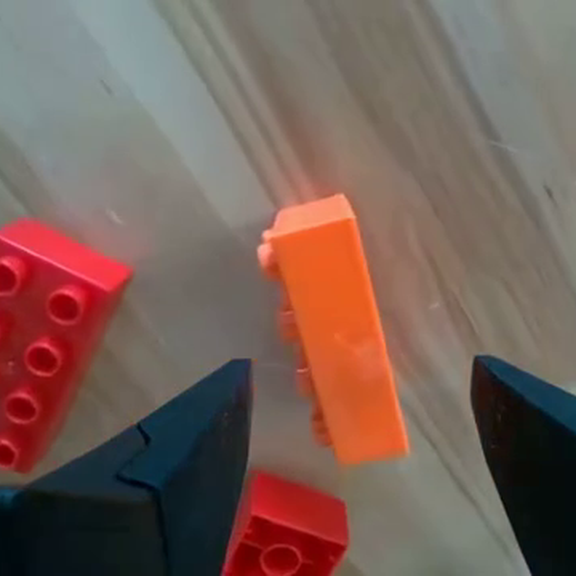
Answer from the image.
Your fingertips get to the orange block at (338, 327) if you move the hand 0.6 cm to the left, 0.3 cm up and 1.9 cm forward.
